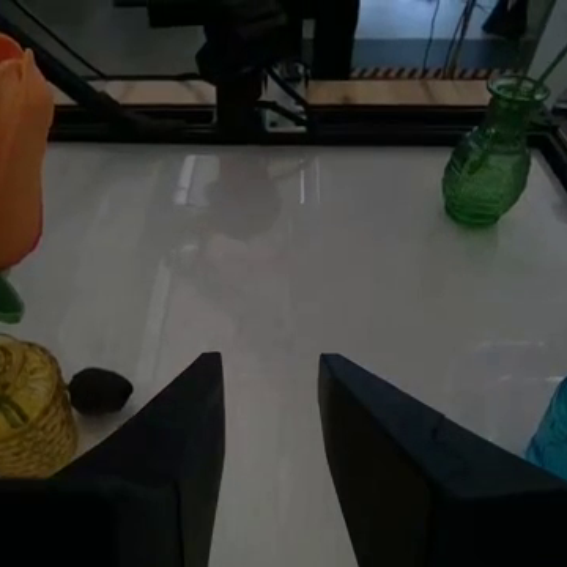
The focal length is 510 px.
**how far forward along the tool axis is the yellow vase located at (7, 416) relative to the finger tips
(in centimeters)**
Roughly 14.6 cm

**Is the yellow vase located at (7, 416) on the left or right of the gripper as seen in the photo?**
Left

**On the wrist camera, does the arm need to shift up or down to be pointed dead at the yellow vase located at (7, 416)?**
Down

